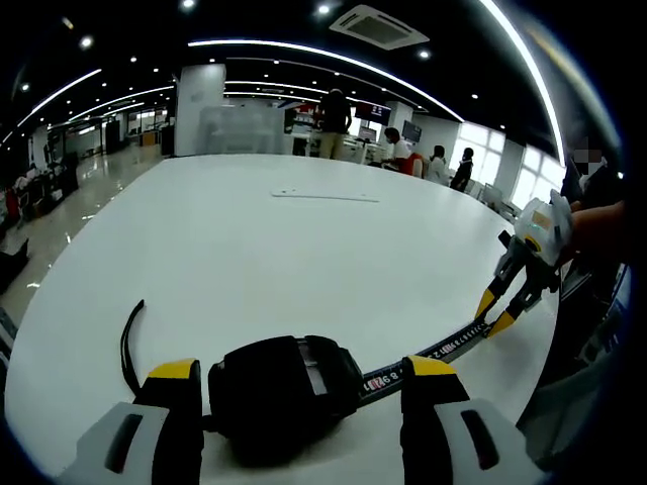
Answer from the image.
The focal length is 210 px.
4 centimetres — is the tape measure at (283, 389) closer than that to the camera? no
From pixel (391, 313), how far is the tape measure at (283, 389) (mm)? 182
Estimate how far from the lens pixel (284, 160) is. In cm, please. 80.8
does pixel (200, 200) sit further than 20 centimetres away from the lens yes
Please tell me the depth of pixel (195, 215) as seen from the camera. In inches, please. 13.5
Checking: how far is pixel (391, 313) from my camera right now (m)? 0.224
